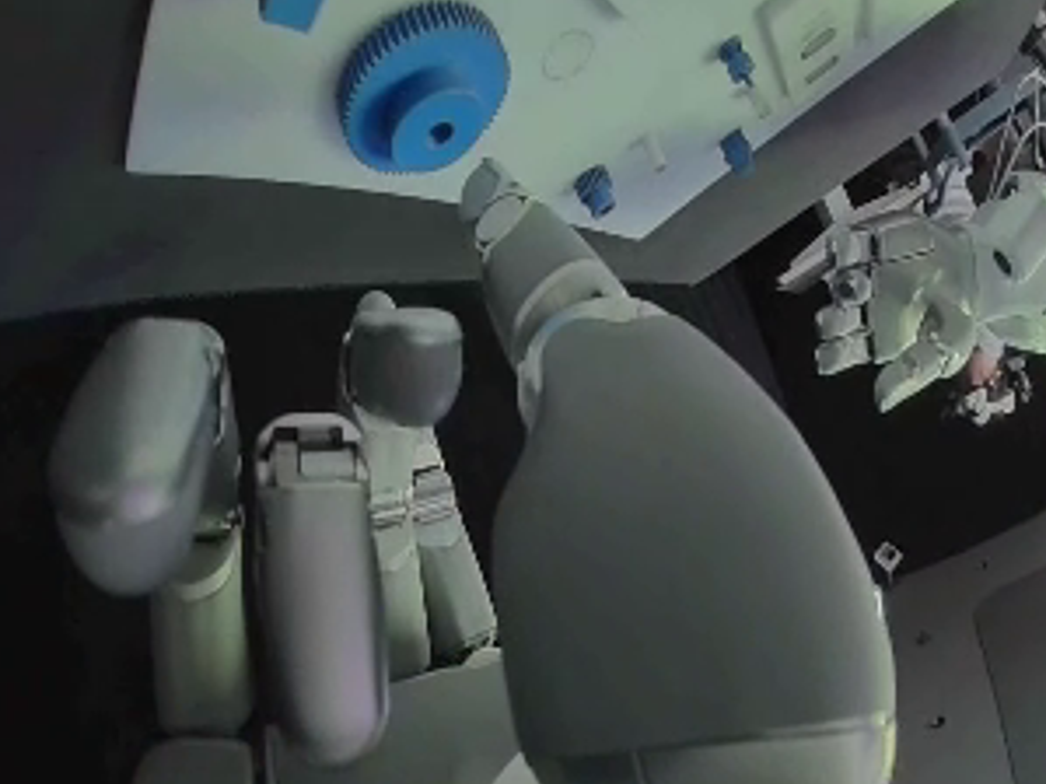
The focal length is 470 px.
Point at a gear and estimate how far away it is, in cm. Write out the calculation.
Pixel: (425, 89)
Endpoints: (355, 155), (488, 22)
Size in pixels = √((488 − 355)² + (155 − 22)²) = 188 px
True size ≈ 5.6 cm
Distance = focal length × true size ÷ size in pixels = 470 × 5.6 ÷ 188 = 14.0 cm
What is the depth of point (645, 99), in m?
0.223
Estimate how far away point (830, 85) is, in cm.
27.8
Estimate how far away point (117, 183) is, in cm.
12.3
